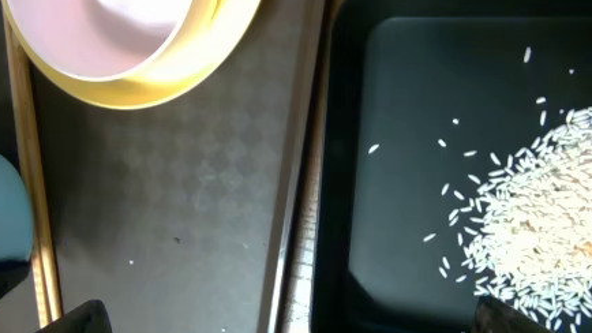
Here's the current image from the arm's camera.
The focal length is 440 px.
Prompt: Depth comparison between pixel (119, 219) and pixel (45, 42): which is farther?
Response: Pixel (119, 219)

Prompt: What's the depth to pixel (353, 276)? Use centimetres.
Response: ~24.7 centimetres

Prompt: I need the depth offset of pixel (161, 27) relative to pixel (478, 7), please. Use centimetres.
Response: ~5.4 centimetres

